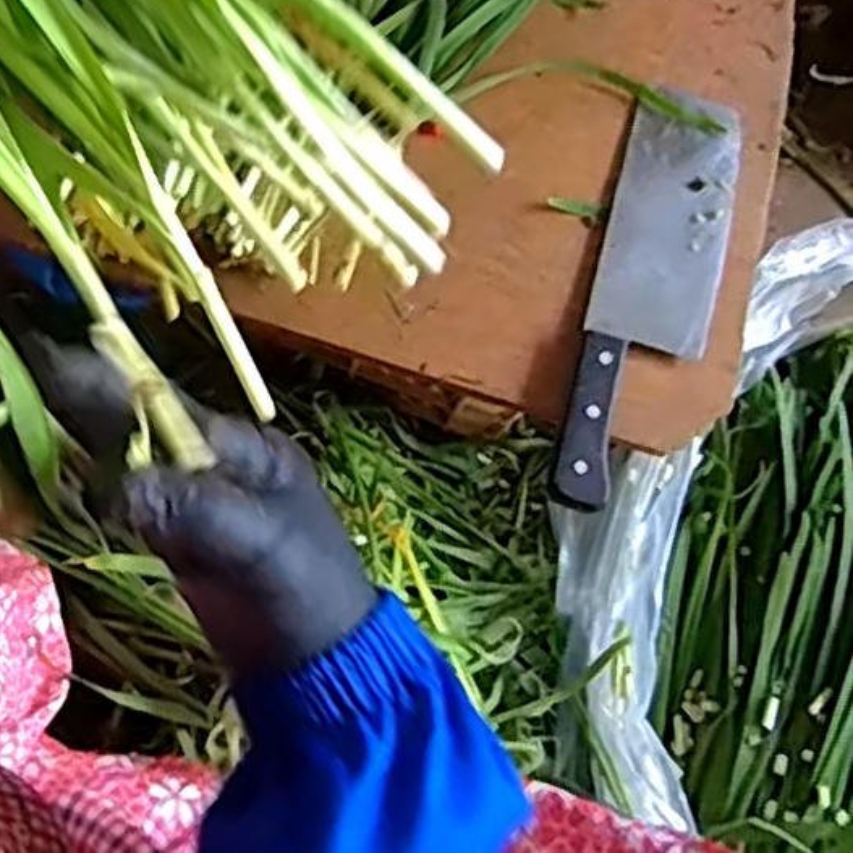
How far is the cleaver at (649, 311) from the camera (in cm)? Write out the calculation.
Edge pixels: (694, 95), (598, 511)
True size ≈ 24.0 cm
Size in pixels = √((694 - 598)² + (511 - 95)²) = 427 px
Focal length ≈ 1030 px
Depth = focal length × true size / size in pixels = 1030 × 24.0 / 427 = 57.9 cm
